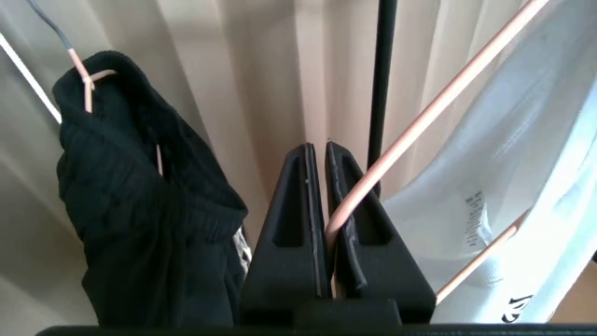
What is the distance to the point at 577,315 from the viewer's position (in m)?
1.08
